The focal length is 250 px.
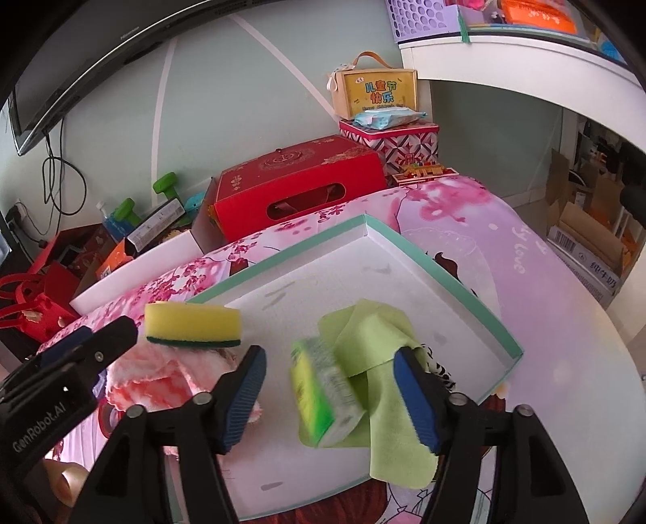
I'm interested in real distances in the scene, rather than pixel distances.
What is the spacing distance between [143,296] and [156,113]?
0.493m

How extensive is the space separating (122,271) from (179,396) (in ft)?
1.240

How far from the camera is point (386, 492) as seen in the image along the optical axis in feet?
0.391

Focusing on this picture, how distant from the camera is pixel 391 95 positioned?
0.475m

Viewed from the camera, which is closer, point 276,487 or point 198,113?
point 276,487

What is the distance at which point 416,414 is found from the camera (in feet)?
0.262

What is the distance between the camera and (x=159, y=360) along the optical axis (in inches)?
5.80

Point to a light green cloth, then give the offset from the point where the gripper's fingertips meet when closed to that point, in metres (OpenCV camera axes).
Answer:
(372,335), offset (0.026, -0.006, 0.018)

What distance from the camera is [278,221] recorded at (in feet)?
1.460

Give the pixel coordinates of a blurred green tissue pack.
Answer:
(323, 399)

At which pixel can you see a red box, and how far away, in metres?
(299, 189), 0.433 metres

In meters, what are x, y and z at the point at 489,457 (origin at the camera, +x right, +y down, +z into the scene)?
(0.113, 0.121, 0.113)

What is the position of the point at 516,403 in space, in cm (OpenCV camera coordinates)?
(14.3, 9.0, 13.1)

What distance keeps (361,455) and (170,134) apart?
29.69 inches

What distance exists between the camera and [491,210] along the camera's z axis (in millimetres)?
288

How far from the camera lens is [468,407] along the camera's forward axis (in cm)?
6.8

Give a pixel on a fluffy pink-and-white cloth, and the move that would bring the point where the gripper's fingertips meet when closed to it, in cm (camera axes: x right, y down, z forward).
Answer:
(154, 379), offset (-12.5, 3.2, 0.7)

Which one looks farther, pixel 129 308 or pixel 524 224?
pixel 129 308

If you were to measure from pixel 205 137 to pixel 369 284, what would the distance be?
0.595 m

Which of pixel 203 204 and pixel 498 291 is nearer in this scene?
pixel 498 291

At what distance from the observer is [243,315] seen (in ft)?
0.847

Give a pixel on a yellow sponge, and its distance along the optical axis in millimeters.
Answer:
[190,321], 160 millimeters
